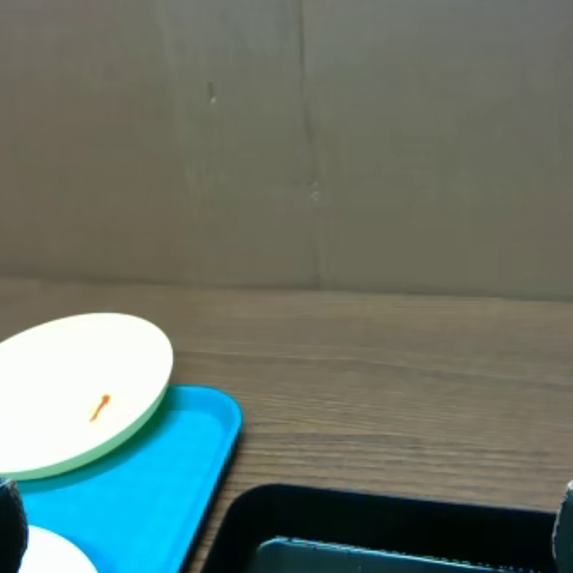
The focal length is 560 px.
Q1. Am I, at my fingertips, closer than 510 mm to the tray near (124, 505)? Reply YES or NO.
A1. YES

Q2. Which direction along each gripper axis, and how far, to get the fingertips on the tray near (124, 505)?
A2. 107 mm left / 194 mm down / 198 mm forward

